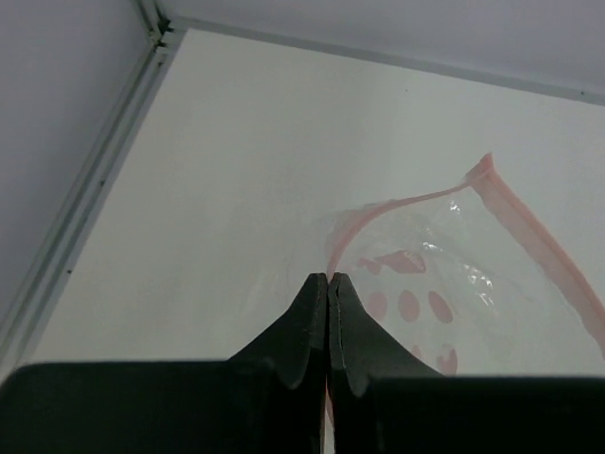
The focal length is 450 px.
> From where the camera is, is pixel column 21, row 76 the more distant one compared to pixel column 375, row 324?
(A) No (B) Yes
(B)
> I'd like the distance from the camera to pixel column 536, row 216.
(A) 511 mm (B) 866 mm
(A)
> From the camera, how far is pixel column 196, row 9?
(A) 1103 mm (B) 229 mm (C) 387 mm (D) 654 mm
(D)
> What is the distance between the camera and pixel column 517, row 271?
(A) 465 mm (B) 752 mm (C) 1217 mm (D) 1967 mm
(A)
> distance from camera to pixel column 477, row 116?
(A) 574 mm (B) 282 mm (C) 1166 mm (D) 139 mm
(A)
> From this vantage point, how far off is pixel column 254, row 199?
(A) 380 mm (B) 538 mm
(B)
> How far apart are pixel column 21, row 76 and pixel column 196, row 9 in real space, point to point?
(A) 271 mm (B) 153 mm
(A)
> Checking: how far is pixel column 375, row 324 from pixel column 477, row 116?
(A) 546 mm (B) 379 mm (C) 787 mm
(A)
